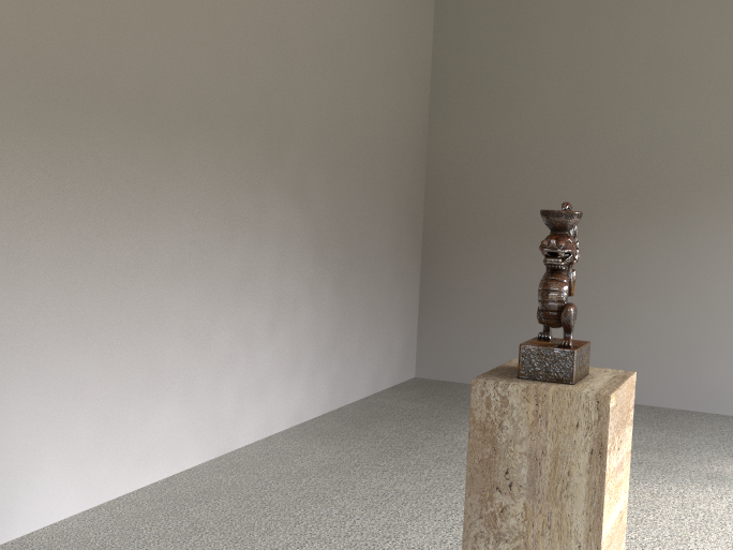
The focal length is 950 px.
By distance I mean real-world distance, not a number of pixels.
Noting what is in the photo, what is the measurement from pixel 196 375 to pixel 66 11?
1.44 metres

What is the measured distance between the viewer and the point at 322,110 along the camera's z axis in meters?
4.46

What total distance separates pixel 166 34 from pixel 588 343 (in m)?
2.02

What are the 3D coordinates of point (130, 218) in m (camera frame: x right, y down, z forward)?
(-0.79, -0.19, 3.27)

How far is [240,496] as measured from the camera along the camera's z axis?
11.1 ft

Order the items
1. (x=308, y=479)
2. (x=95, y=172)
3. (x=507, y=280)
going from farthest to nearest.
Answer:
(x=507, y=280)
(x=308, y=479)
(x=95, y=172)

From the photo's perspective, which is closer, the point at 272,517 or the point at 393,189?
the point at 272,517

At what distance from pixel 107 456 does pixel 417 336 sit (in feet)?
9.20

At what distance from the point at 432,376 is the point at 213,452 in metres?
2.17

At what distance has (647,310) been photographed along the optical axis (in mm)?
5211

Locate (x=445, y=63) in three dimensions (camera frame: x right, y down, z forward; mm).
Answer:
(472, -1263, 5638)

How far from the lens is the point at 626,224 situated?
5.24m

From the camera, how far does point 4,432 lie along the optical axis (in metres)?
2.84

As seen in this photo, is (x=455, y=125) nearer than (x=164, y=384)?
No

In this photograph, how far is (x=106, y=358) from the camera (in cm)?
322

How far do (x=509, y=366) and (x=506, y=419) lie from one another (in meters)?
0.23

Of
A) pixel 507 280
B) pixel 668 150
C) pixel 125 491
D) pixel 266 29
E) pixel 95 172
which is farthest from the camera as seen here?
pixel 507 280

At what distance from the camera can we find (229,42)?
147 inches

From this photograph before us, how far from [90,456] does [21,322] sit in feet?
1.86

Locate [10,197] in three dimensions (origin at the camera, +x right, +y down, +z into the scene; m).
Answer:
(-1.01, -0.22, 2.78)

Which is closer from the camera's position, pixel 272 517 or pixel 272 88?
pixel 272 517

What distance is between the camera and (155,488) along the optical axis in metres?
3.45

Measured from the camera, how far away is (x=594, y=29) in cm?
526
